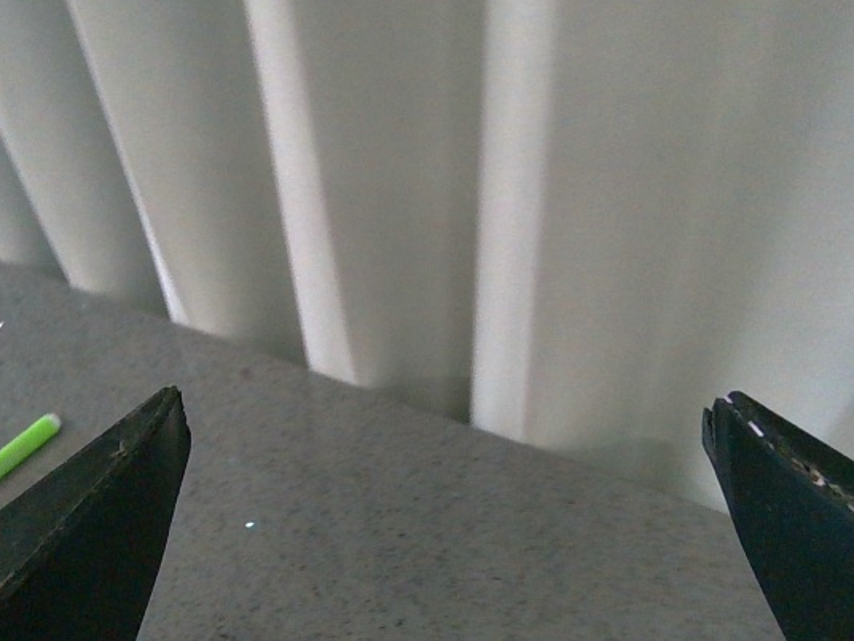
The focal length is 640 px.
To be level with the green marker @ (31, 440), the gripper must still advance 25.0 centimeters.
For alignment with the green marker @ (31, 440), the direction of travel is left.
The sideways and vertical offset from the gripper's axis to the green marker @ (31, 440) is 26.2 centimeters left and 26.4 centimeters down.
